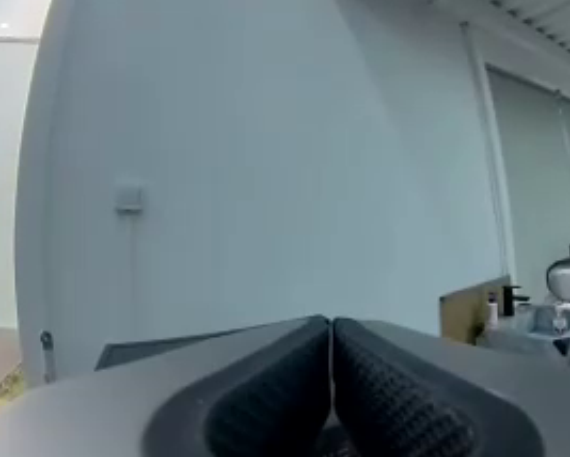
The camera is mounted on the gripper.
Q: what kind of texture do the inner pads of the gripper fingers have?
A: they have a bumpy, grid-like texture.
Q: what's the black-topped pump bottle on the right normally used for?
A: dispensing soap or lotion
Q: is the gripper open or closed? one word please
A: closed
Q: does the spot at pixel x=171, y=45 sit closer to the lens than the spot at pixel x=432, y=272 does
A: yep
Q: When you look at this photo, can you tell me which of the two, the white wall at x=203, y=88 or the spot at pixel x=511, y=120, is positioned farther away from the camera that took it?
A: spot at pixel x=511, y=120
